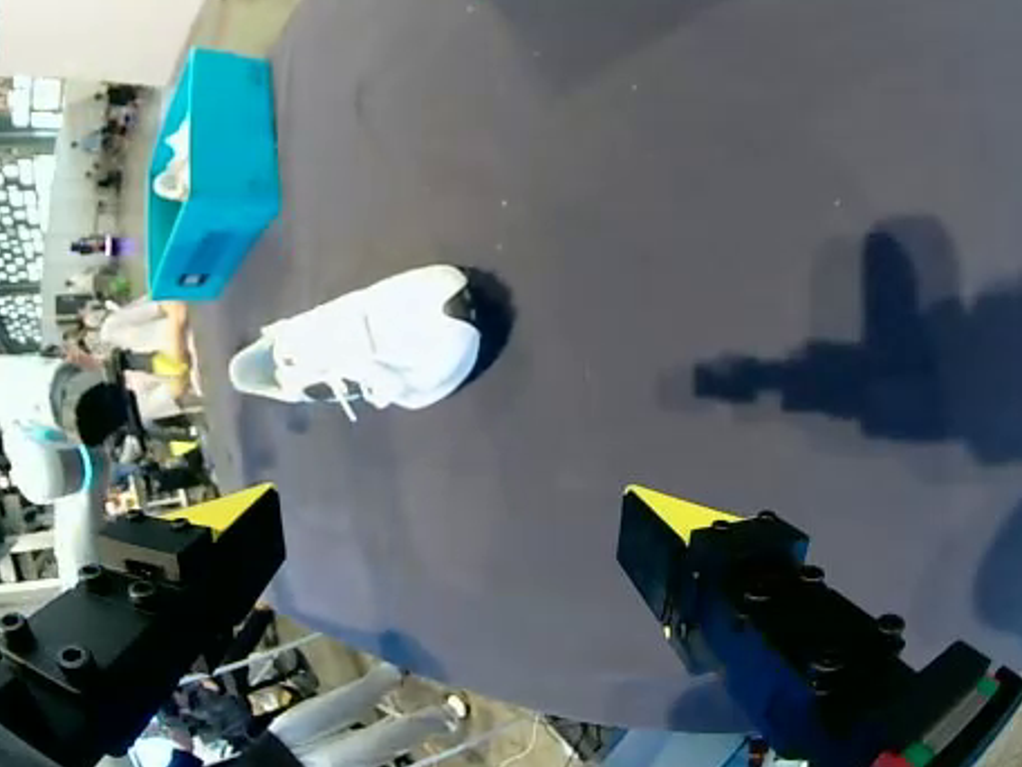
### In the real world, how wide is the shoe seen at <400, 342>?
Approx. 9 centimetres

